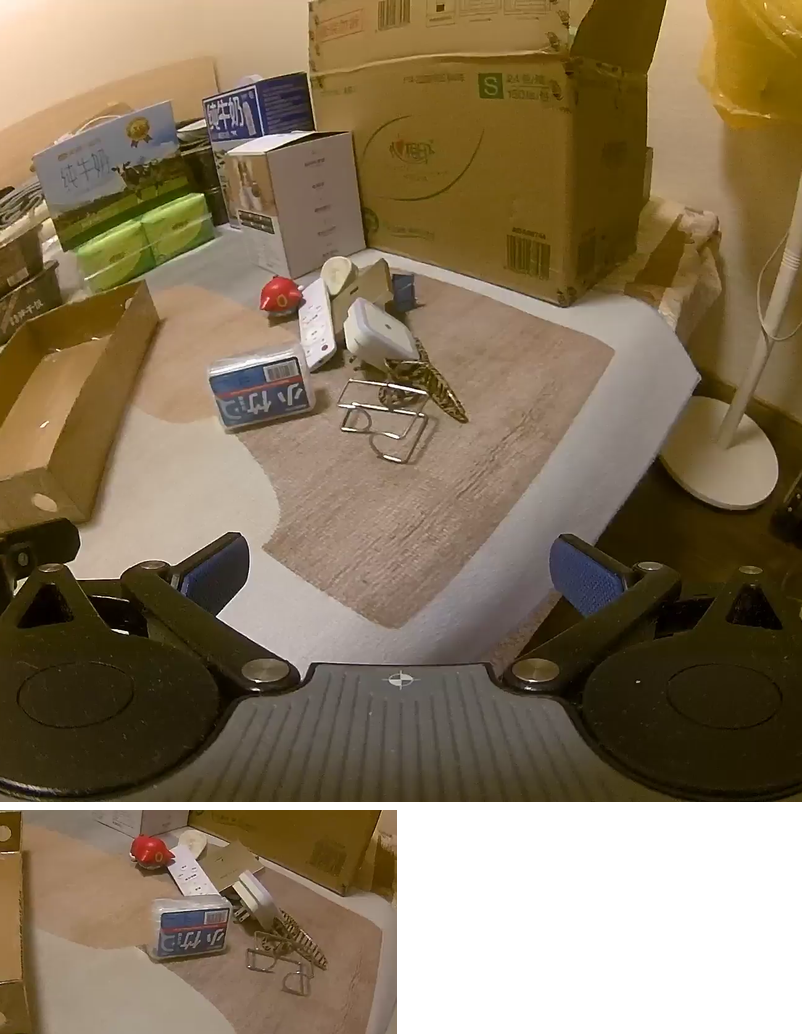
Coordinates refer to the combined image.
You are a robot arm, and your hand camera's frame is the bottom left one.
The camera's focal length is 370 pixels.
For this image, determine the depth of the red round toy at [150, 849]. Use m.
Roughly 0.480m.
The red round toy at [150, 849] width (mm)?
roughly 59mm
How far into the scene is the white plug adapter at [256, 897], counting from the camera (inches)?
Roughly 15.3in from the viewpoint.
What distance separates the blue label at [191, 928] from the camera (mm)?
Roughly 351mm from the viewpoint.
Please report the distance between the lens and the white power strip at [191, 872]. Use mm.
Looks like 469mm.
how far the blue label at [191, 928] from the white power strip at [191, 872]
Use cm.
About 14.3cm apart.
